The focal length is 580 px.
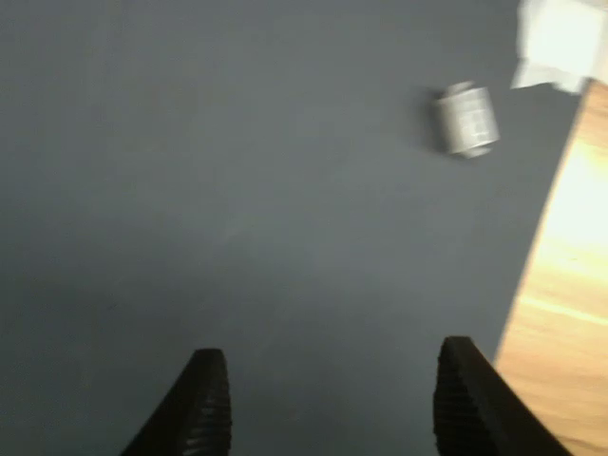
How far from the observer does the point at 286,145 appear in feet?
0.835

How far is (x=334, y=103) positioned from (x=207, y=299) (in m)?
0.104

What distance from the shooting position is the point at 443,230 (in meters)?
0.265

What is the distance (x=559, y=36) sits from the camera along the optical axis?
0.262 m

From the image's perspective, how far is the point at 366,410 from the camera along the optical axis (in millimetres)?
268

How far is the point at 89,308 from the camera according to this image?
0.253 meters

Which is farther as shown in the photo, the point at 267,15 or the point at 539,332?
the point at 539,332

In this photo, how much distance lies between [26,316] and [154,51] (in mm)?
126

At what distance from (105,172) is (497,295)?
0.185 m

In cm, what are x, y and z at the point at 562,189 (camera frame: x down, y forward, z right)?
(-1.8, 26.9, 12.0)

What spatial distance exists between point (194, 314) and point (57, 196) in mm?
77

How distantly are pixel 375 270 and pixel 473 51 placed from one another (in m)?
0.107

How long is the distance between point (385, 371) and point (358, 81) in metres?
0.133

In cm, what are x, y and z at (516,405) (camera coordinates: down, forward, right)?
(2.8, 9.3, 3.4)

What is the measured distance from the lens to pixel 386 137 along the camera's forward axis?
0.258m

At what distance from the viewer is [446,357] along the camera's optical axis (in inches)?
4.48

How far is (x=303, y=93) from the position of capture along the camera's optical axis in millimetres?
253

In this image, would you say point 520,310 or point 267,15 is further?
point 520,310

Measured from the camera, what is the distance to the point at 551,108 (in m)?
0.264

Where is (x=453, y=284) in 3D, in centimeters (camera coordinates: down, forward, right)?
(2.6, 26.7, 6.9)
